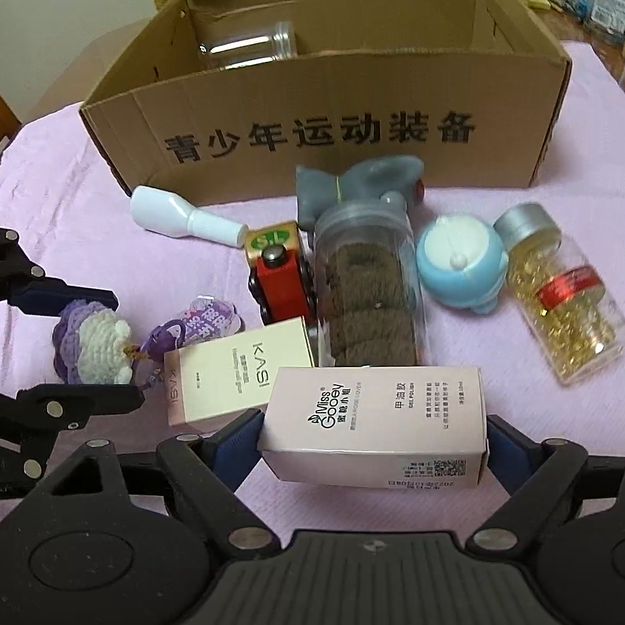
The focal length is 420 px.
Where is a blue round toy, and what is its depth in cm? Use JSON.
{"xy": [460, 255], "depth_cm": 18.5}
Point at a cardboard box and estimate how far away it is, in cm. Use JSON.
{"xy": [426, 59], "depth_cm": 18.0}
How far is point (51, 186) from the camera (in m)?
0.30
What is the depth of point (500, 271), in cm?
19.1
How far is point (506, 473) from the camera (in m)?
0.11
